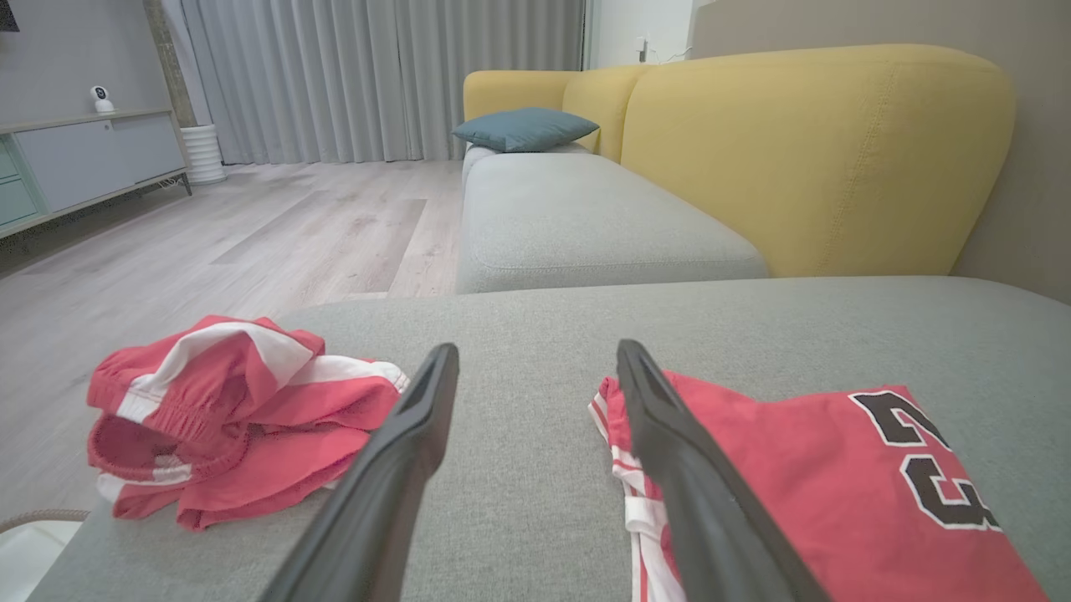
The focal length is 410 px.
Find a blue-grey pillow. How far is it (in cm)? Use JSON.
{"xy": [525, 130], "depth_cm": 164.0}
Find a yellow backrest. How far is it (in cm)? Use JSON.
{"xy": [831, 145], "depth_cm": 64.0}
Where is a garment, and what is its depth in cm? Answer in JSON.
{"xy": [236, 423], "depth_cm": 25.5}
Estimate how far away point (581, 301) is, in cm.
47.6
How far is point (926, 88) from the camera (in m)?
0.558
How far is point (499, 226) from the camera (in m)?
0.791
